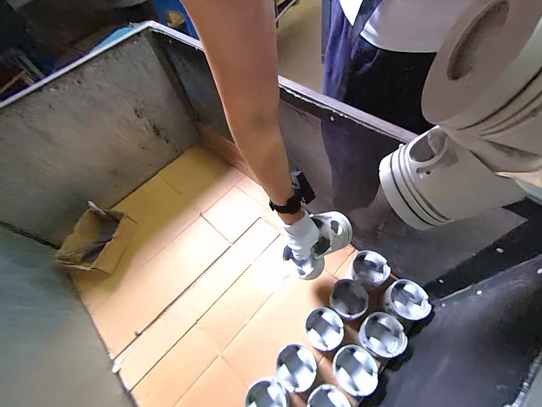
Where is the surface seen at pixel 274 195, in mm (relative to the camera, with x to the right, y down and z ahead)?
(7, -15, 445)

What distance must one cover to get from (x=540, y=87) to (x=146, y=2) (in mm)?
1979

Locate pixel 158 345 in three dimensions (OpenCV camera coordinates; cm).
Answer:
(-31.1, 39.1, 68.6)

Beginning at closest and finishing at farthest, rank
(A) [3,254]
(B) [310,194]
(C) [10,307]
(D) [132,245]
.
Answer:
(B) [310,194]
(C) [10,307]
(A) [3,254]
(D) [132,245]

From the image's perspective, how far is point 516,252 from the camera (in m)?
0.419

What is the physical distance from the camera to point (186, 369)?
653 millimetres

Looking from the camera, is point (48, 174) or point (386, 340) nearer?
point (386, 340)

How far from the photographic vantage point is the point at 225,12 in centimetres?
22.8

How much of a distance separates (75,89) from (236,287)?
2.382 feet

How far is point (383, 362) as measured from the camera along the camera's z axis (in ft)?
2.003

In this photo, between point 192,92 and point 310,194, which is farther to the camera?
point 192,92

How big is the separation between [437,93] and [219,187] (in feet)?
2.775

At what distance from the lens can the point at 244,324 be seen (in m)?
0.704

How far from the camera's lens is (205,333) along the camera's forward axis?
2.283 feet

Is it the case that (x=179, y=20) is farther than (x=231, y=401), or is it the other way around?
(x=179, y=20)

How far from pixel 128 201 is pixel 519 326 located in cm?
106.8

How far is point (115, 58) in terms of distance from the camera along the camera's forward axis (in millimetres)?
730

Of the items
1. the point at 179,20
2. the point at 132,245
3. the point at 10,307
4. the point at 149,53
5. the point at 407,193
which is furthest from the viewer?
the point at 179,20

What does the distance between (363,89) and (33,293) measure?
942 mm

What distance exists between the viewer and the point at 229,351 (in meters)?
0.670

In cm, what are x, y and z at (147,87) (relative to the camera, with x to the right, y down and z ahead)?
(-41.2, -38.6, 82.9)

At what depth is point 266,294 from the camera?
0.741m

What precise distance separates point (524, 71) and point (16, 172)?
43.91 inches
